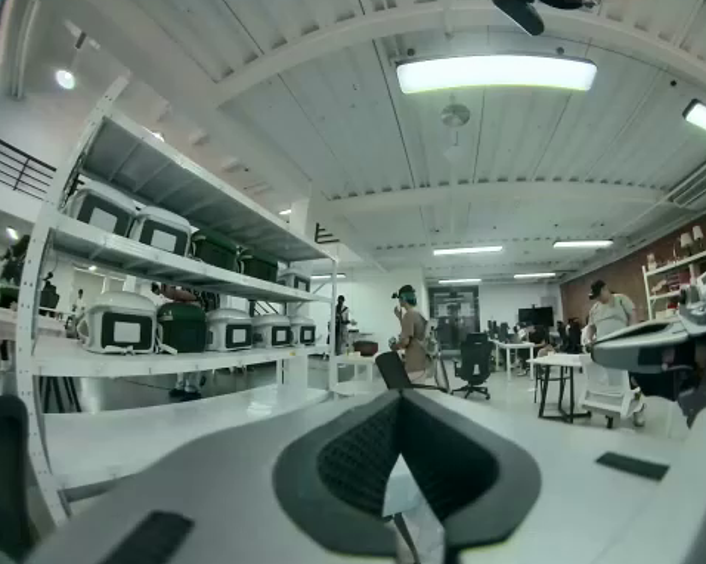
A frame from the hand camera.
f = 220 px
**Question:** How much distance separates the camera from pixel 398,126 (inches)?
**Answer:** 66.8 inches

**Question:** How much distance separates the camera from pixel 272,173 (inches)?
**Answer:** 83.3 inches

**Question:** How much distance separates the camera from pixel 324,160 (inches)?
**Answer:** 88.9 inches

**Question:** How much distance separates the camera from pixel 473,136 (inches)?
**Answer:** 64.6 inches

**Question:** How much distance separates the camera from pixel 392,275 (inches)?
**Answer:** 222.4 inches

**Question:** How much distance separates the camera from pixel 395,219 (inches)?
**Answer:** 135.8 inches

